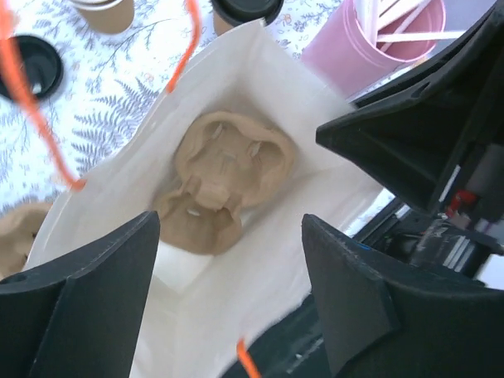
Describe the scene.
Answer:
A brown pulp cup carrier sits inside a white bin, with black gripper fingers around the edges of the view. Behind the bin, brown cups, black lids and a pink cup holding white utensils or sticks stand on a patterned surface.
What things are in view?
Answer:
Cup carriers, white bin, pink cup, brown cups, black lids, gripper fingers
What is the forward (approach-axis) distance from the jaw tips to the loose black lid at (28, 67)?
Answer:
roughly 29.5 centimetres
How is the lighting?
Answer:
Bright, with glare on the patterned surface
